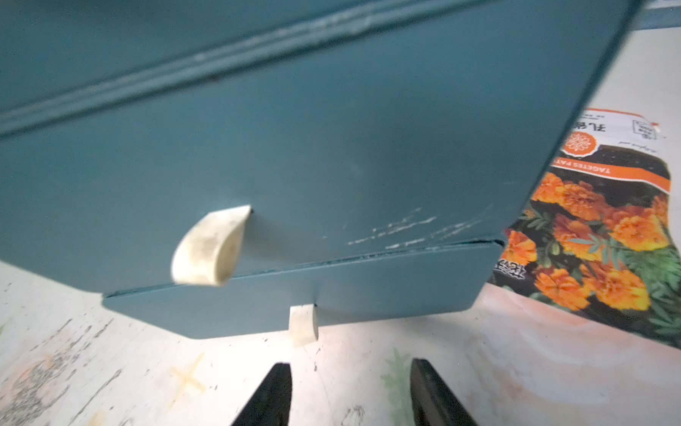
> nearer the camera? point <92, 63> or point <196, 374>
point <92, 63>
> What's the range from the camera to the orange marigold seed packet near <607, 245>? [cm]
15.6
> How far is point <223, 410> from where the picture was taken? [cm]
15.1
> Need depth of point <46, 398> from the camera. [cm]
18.0
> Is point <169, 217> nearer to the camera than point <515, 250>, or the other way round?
point <169, 217>
